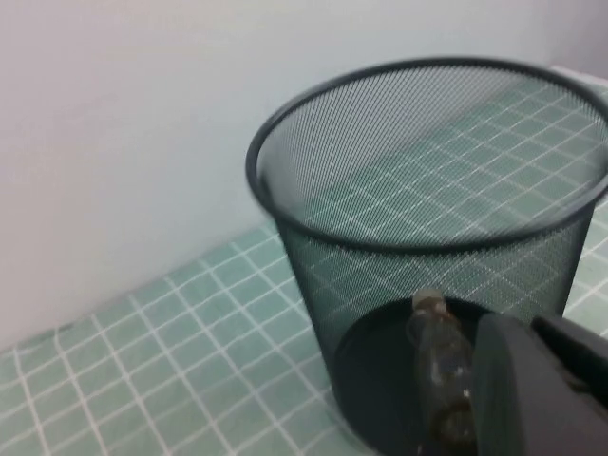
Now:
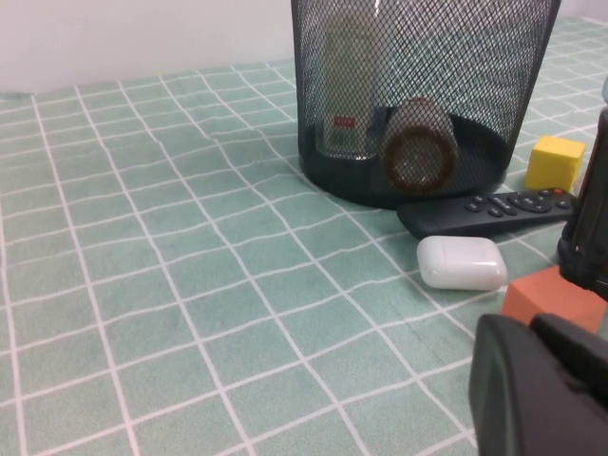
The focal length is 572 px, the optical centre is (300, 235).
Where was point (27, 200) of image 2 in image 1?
out of view
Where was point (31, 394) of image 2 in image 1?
out of view
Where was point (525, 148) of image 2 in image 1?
hidden
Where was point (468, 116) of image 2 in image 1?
hidden
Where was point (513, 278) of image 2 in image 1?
out of view
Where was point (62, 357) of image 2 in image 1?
out of view
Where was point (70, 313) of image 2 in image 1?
out of view
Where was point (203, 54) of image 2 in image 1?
[204, 239]
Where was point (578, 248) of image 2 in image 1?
out of view
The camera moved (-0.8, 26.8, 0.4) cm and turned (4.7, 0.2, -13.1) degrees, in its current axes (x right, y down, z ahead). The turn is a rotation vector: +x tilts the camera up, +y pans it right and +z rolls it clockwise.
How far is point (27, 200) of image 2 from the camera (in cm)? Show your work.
Same point in image 1: out of view, so can't triangulate
Depth ~ 46.8 cm
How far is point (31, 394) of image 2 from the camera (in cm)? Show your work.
Same point in image 1: out of view, so can't triangulate
Depth ~ 30.3 cm
